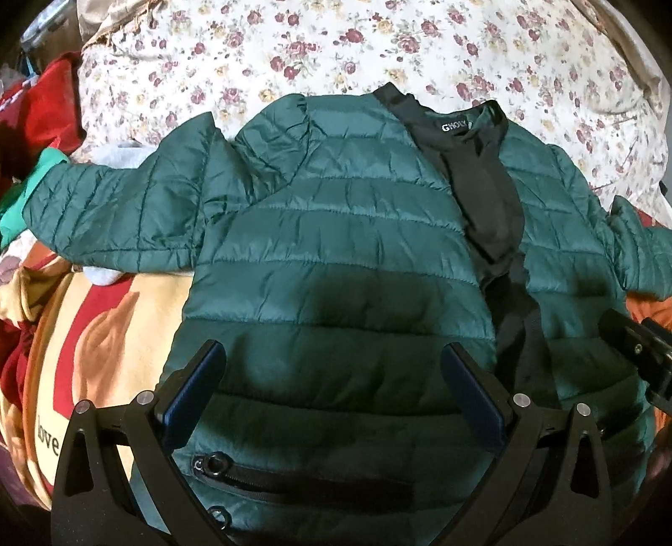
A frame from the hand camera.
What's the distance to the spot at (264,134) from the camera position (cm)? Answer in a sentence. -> Looking through the camera, the spot at (264,134) is about 24.4 centimeters away.
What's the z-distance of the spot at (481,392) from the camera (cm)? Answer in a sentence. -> The spot at (481,392) lies at roughly 7.1 centimeters from the camera.
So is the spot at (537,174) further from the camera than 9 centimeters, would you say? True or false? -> True
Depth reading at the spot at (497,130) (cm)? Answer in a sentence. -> Seen from the camera, the spot at (497,130) lies at a depth of 23.5 centimeters.
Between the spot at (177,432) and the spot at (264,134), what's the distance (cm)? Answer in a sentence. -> The real-world distance between the spot at (177,432) and the spot at (264,134) is approximately 27.3 centimeters.
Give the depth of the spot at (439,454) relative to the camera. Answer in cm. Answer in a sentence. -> The spot at (439,454) has a depth from the camera of 10.0 centimeters.
